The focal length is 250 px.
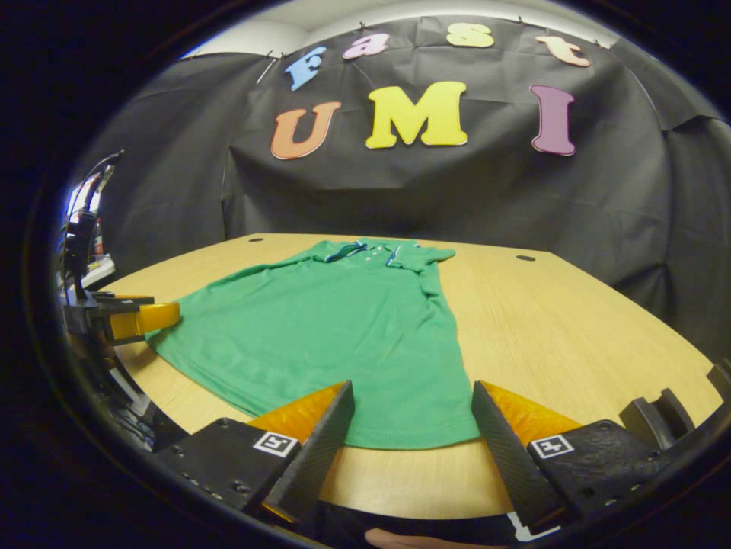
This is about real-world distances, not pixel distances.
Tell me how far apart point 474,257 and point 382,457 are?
0.53m

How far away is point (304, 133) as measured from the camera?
2.684 feet

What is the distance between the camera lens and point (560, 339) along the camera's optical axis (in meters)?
0.18

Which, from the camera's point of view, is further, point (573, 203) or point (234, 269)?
point (573, 203)

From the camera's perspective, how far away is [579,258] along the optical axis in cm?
55.0

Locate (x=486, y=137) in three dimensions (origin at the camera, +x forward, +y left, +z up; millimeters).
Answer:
(567, -342, 486)

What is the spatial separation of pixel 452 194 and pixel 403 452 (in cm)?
76.6

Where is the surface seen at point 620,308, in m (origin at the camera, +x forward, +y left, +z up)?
(0.217, -0.390, -0.059)

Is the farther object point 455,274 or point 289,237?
point 289,237

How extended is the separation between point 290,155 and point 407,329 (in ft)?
3.10

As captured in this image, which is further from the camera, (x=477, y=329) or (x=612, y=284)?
(x=612, y=284)

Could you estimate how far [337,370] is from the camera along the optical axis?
6.95 inches

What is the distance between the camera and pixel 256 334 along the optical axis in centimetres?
22.3

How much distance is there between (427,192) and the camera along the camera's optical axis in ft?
2.39

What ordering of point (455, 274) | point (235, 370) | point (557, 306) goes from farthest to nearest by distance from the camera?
point (455, 274), point (557, 306), point (235, 370)

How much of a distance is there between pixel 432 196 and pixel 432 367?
688 mm

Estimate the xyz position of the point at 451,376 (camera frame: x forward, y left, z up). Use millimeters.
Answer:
(157, -60, -86)

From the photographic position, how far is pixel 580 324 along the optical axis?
20.0cm

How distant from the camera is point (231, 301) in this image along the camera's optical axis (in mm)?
296

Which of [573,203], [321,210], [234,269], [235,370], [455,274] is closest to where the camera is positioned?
[235,370]

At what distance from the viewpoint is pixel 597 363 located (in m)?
0.13

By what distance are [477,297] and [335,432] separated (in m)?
0.27

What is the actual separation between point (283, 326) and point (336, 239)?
58.0cm
